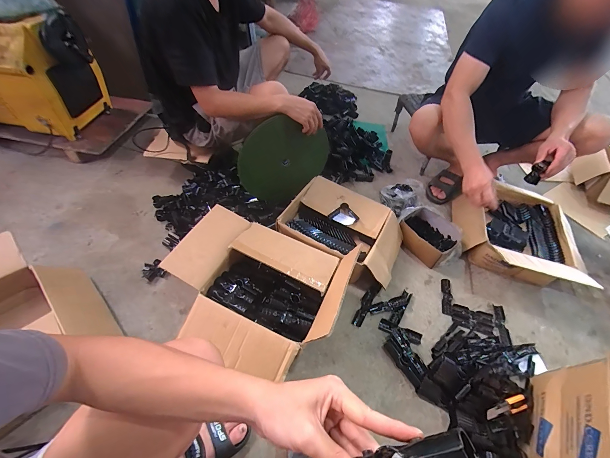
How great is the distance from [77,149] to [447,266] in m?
1.532

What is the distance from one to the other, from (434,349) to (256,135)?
0.872 metres

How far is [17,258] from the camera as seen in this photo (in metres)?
0.737

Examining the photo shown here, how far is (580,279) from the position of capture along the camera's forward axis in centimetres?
82.6

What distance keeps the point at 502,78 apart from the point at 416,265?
29.35 inches

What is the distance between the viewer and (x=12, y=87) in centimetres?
98.3

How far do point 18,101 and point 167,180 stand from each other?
1.876 ft

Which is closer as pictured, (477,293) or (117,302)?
(117,302)

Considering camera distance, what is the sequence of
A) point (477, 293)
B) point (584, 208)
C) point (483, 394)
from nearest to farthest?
point (483, 394) → point (477, 293) → point (584, 208)

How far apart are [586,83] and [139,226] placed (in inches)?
64.64

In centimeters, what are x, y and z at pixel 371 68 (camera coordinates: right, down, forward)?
(47.8, -114.6, 197.4)

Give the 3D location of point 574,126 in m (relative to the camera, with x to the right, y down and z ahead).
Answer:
(0.908, -0.345, 0.930)

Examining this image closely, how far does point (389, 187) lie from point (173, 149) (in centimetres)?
93.1

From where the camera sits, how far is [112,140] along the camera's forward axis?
3.748 feet

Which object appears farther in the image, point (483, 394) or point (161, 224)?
point (161, 224)

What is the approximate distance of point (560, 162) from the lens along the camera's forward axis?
858mm

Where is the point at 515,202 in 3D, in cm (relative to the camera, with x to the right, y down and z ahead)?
(84.6, -10.8, 111.2)

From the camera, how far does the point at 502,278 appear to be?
1.013m

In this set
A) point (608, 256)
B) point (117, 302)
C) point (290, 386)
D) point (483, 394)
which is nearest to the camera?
point (290, 386)

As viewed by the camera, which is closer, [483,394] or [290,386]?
[290,386]

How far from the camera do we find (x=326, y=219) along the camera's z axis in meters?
1.008

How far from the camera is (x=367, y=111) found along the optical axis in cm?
176.2

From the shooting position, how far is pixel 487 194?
0.828 m
